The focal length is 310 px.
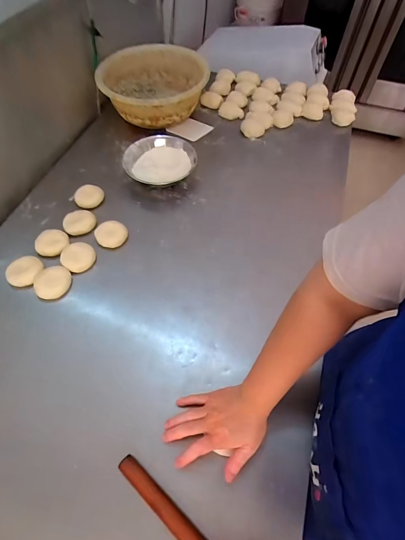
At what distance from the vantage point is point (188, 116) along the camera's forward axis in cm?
97.4

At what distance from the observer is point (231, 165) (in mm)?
878

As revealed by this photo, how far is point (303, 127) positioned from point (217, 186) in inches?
15.31

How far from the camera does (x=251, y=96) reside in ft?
3.471

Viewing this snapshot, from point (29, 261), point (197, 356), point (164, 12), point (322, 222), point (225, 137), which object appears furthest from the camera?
point (164, 12)

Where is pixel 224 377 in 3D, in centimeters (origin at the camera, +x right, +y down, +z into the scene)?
(4.0, 19.5, 56.8)

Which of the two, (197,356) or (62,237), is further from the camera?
(62,237)

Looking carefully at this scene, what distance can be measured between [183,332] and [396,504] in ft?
1.429

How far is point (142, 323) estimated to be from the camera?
24.94 inches

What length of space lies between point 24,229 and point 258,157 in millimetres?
656

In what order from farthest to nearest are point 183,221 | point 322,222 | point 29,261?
point 322,222 → point 183,221 → point 29,261

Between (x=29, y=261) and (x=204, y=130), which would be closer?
(x=29, y=261)

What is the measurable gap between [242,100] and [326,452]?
1.008 m

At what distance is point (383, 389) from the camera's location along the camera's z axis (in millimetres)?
243

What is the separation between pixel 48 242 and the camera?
2.306 ft

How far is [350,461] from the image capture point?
12.52 inches

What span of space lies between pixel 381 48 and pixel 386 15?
0.164 metres

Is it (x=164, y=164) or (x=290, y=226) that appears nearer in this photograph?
(x=164, y=164)

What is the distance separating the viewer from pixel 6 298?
2.130 ft

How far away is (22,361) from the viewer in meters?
0.590

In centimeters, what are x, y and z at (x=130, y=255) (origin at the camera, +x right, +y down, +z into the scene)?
(-16.7, -3.4, 72.3)

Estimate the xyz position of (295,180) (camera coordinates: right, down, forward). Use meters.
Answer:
(0.299, -0.290, 1.006)

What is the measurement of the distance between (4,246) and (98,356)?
364 millimetres
